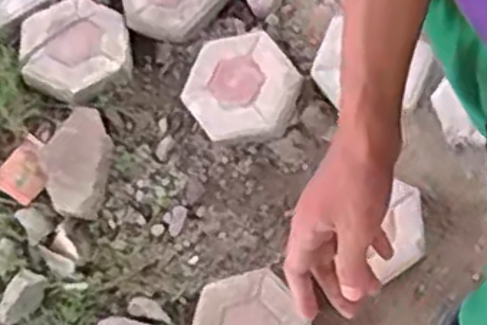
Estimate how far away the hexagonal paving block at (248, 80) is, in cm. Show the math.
Opposite edges: (182, 90), (301, 90)
Real size ≈ 22.2 cm
Size in the image = 301 − 182 = 119 px
Focal length ≈ 800 px
Distance = focal length × real size / size in the image = 800 × 22.2 / 119 = 149.2 cm
